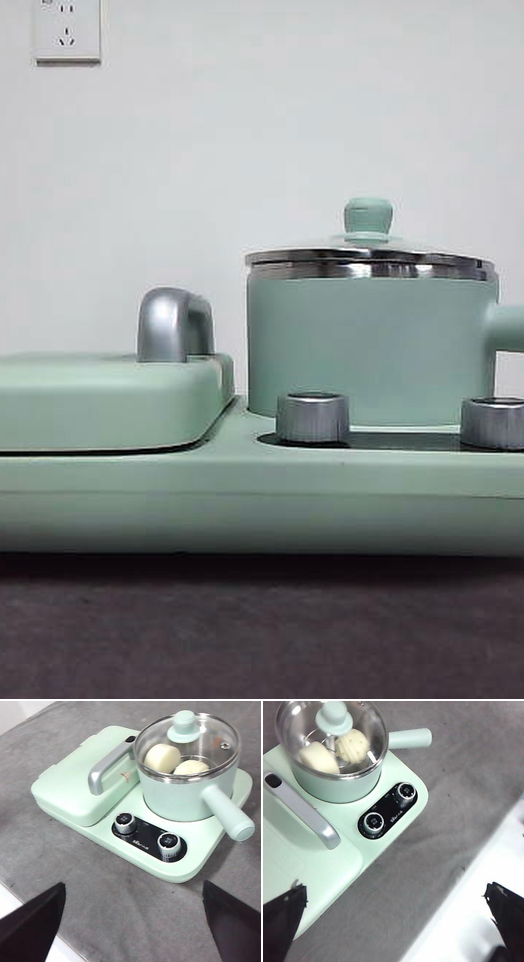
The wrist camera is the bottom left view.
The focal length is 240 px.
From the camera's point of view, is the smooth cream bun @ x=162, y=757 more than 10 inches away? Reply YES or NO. YES
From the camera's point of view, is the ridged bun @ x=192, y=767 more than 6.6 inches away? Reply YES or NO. YES
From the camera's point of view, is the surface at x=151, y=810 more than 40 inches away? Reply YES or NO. NO
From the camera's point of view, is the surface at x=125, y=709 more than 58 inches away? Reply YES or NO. NO
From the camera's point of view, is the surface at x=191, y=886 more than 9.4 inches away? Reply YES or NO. YES
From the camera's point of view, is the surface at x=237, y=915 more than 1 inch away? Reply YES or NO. YES
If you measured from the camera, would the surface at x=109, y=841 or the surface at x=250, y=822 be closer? the surface at x=250, y=822
